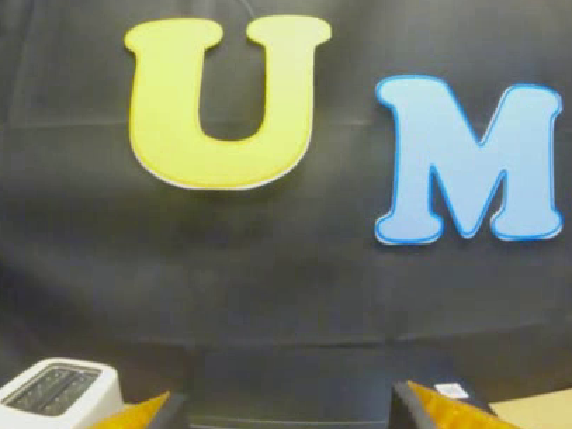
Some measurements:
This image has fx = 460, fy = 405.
**Question:** What's the depth of the white toaster @ (48, 395) in this frame? Use a full sentence.
**Answer:** The white toaster @ (48, 395) is at a depth of 46.9 centimetres.

**Question:** camera to the point at (246, 237) distance pls
Use a full sentence.
**Answer:** Looking through the camera, the point at (246, 237) is about 71.0 centimetres away.

**Question:** So how far away from us is the point at (314, 61) in this picture? Use a full sentence.
**Answer:** The distance from the camera to the point at (314, 61) is 69.5 centimetres.

